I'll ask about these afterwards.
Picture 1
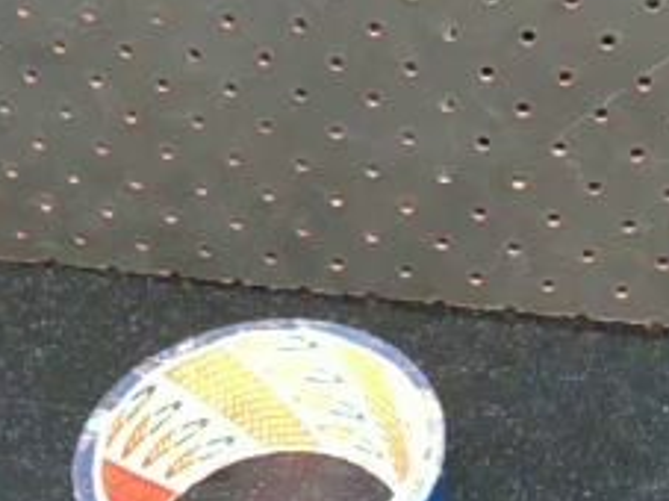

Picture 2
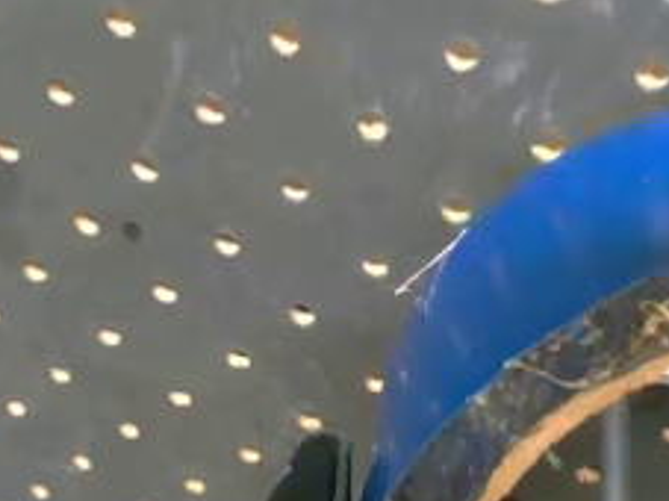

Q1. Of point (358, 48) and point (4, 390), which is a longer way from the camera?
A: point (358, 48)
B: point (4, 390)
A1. B: point (4, 390)

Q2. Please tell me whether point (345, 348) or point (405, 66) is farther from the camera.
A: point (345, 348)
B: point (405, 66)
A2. A: point (345, 348)

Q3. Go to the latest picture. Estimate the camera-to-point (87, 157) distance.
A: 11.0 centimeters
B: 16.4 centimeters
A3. B: 16.4 centimeters

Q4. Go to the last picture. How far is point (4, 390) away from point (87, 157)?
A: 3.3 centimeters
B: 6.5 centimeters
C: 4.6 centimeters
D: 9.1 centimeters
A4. B: 6.5 centimeters

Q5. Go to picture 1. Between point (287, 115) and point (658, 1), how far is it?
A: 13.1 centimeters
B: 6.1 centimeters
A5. A: 13.1 centimeters

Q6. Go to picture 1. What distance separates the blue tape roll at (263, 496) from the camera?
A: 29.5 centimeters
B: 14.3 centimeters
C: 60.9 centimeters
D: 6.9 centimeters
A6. A: 29.5 centimeters

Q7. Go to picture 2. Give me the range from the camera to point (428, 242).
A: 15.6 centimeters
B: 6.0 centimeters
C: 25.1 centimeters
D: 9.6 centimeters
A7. A: 15.6 centimeters

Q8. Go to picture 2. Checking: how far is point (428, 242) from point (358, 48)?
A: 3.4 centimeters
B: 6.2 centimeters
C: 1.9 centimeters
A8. A: 3.4 centimeters

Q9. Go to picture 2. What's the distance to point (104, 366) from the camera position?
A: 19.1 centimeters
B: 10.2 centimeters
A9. A: 19.1 centimeters

